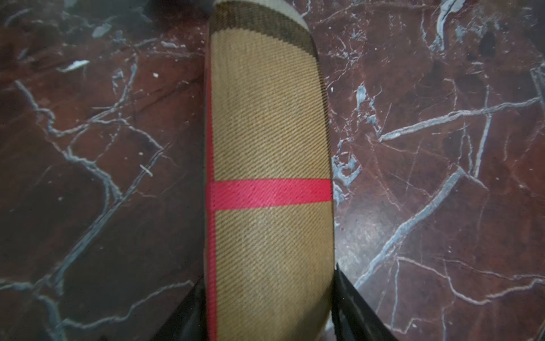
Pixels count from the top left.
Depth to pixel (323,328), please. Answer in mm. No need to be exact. 81 mm.
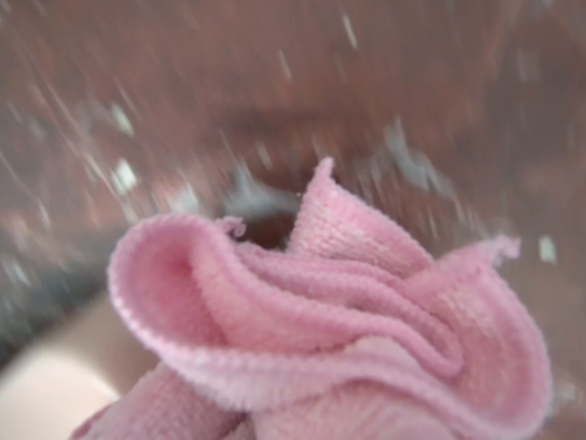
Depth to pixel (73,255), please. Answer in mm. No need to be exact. 102 mm.
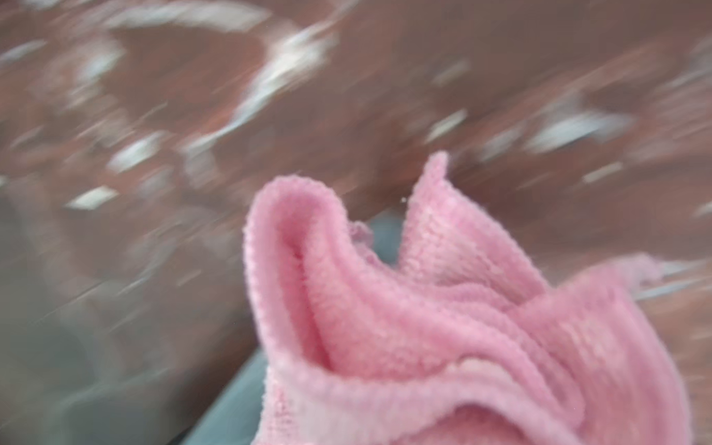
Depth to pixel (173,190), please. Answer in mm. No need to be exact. 147 mm.
